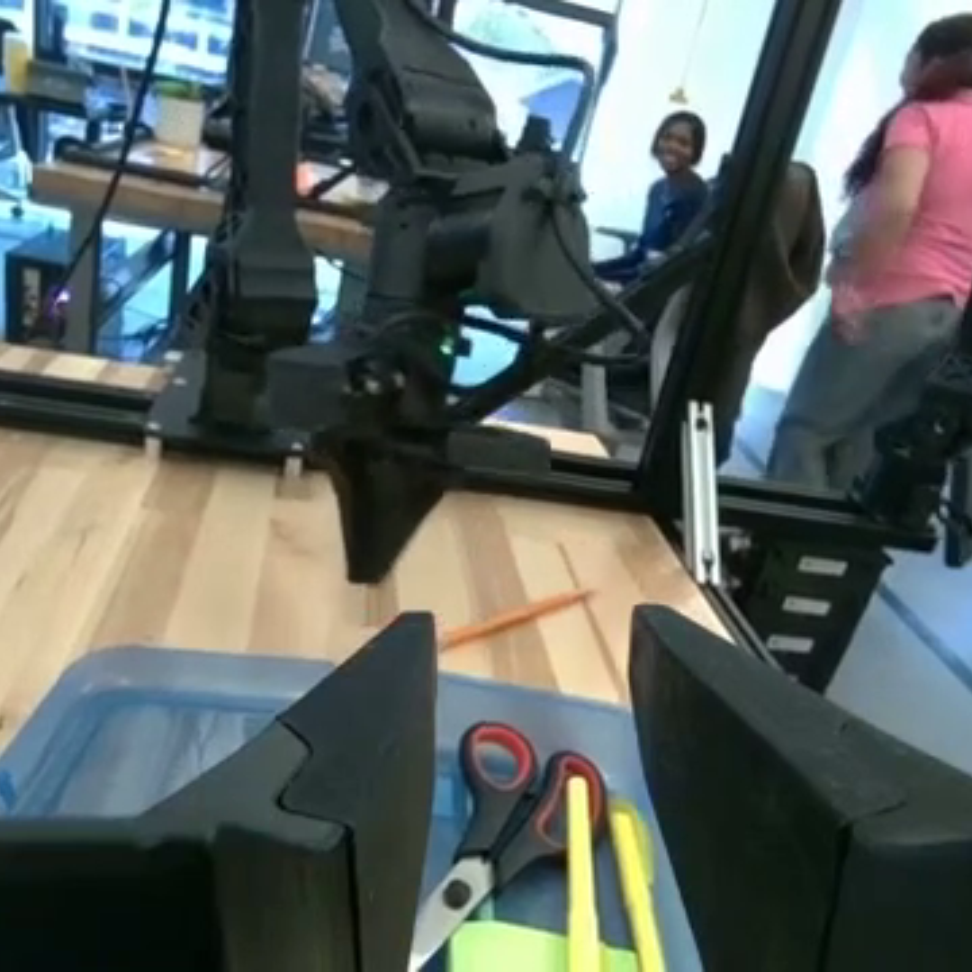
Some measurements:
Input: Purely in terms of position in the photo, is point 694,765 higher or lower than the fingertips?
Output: lower
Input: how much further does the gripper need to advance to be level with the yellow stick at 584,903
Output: 0.174 m
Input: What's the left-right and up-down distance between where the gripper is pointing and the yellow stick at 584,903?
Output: right by 0.042 m, down by 0.215 m
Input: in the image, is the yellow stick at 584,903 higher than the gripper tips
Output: no
